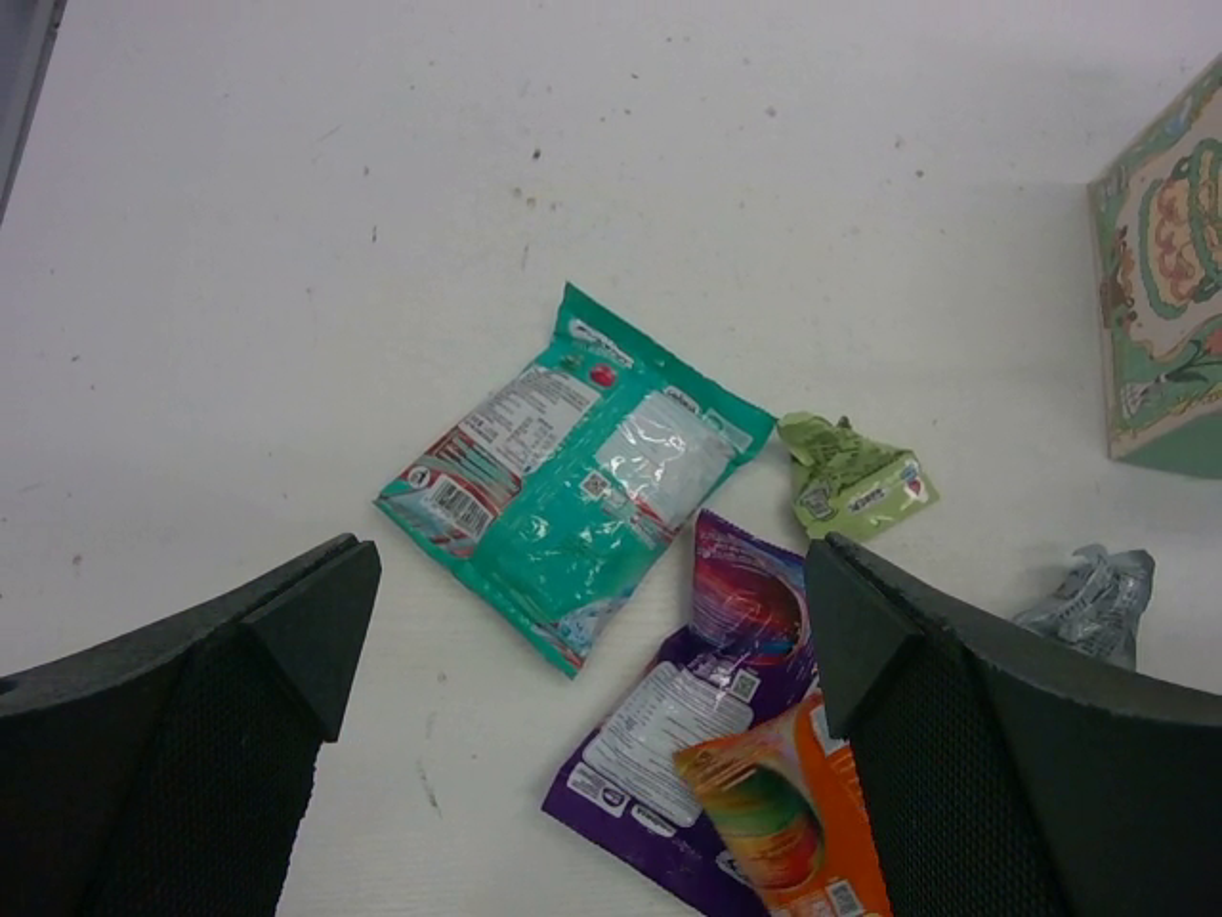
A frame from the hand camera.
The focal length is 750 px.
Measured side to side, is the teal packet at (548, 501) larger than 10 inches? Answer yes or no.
no
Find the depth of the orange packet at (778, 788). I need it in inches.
11.9
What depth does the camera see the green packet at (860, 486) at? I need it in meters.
0.414
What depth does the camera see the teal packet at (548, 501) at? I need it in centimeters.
36.7
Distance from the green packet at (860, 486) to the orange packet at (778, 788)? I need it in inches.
7.0
